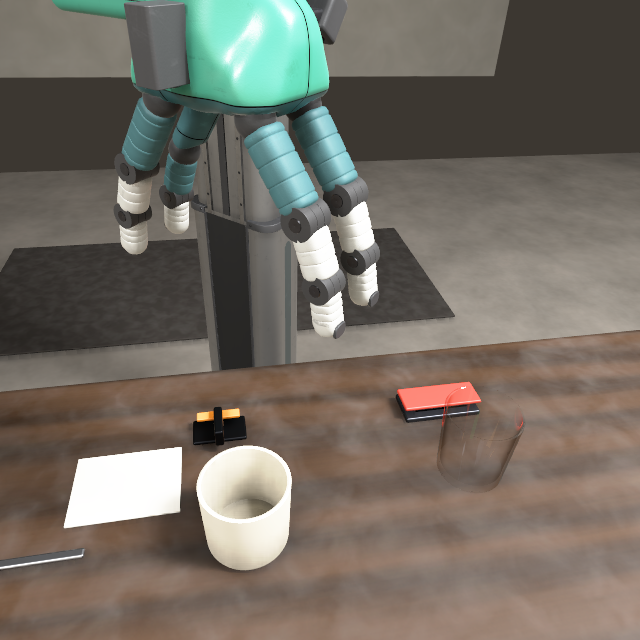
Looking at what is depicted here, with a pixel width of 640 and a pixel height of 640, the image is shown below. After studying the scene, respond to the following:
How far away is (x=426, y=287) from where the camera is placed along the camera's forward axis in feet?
7.42

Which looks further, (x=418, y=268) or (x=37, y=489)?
(x=418, y=268)

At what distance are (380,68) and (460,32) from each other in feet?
3.10

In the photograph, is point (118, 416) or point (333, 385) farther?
point (333, 385)

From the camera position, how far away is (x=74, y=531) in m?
0.42

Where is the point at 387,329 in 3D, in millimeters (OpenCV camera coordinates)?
(256, 36, 2029)

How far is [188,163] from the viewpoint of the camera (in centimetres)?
33.0

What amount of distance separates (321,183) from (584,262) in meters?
2.58

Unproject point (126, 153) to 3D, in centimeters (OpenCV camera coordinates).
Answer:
(-10.6, -9.1, 29.3)

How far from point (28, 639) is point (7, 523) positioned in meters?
0.10

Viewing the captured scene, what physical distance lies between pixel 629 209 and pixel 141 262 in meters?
2.68

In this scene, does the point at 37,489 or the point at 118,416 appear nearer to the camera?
the point at 37,489

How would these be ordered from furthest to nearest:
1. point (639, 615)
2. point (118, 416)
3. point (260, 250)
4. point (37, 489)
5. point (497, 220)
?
point (497, 220) > point (260, 250) > point (118, 416) > point (37, 489) > point (639, 615)

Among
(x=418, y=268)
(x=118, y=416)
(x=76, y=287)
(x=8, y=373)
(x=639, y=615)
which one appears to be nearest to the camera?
(x=639, y=615)

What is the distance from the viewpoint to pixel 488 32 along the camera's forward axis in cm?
591.4

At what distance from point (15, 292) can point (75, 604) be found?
6.752 feet

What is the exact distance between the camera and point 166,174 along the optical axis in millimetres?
340

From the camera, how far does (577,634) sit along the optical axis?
1.217 feet

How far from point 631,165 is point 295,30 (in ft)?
13.86

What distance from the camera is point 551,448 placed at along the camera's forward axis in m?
0.51

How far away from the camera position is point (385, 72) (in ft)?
19.52

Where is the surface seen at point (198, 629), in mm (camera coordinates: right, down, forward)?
(-83, 211, 365)

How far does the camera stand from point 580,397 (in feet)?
1.87
